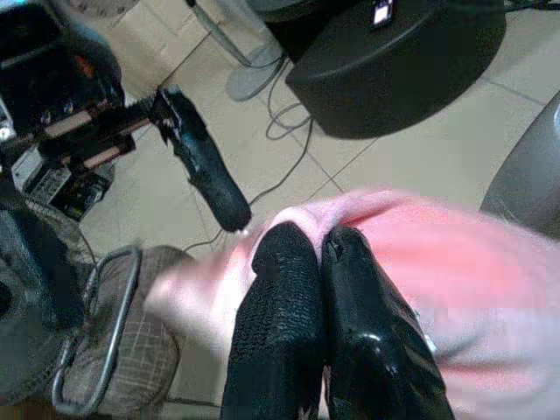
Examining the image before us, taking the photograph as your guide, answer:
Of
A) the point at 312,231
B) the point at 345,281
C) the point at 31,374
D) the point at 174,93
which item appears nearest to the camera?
the point at 345,281

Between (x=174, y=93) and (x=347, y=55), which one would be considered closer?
(x=174, y=93)

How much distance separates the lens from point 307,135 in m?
1.349

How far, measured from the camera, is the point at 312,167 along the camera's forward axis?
126.1 centimetres

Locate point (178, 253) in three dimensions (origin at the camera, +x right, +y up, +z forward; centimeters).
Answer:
(-26.9, -11.1, 92.1)

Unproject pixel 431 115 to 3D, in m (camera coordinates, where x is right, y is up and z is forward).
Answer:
(0.452, 0.288, 1.067)

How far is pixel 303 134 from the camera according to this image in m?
1.366

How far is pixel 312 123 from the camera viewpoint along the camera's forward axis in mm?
1361

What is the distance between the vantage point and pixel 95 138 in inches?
7.21

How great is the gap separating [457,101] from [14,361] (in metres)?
1.264

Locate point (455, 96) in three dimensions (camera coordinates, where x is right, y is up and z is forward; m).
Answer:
(0.507, 0.333, 1.032)

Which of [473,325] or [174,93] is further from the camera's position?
[174,93]

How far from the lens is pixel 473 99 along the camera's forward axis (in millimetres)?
1007

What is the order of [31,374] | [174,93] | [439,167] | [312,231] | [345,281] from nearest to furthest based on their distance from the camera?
[345,281]
[312,231]
[174,93]
[31,374]
[439,167]

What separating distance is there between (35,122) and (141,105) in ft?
0.177

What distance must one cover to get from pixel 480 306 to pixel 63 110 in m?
0.171

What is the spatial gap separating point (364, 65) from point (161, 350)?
841 mm

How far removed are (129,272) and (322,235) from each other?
2.993ft

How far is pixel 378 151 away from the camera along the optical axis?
1.127 m

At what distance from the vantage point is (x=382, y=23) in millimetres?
853

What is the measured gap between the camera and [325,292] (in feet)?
0.227

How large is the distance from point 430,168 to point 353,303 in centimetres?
102.6

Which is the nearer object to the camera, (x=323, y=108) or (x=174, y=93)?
(x=174, y=93)
